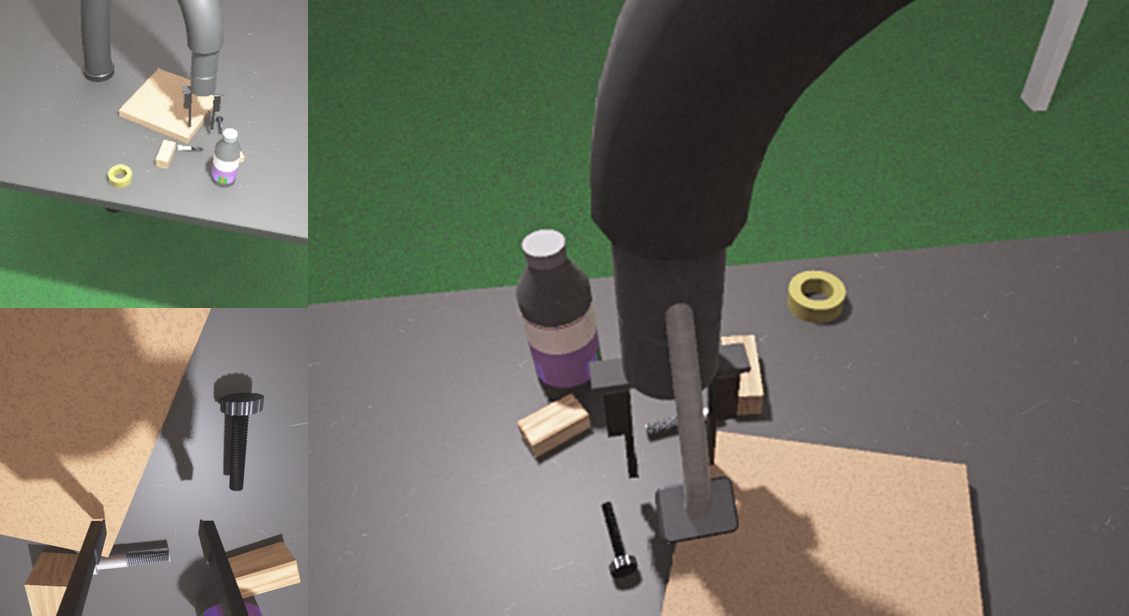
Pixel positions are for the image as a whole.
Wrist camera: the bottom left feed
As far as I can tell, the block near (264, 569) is 14.9 cm from the camera.
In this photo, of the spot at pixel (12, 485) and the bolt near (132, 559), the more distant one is the bolt near (132, 559).
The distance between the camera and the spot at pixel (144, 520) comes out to 14.7 cm.
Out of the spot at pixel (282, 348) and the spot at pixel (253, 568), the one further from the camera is the spot at pixel (253, 568).
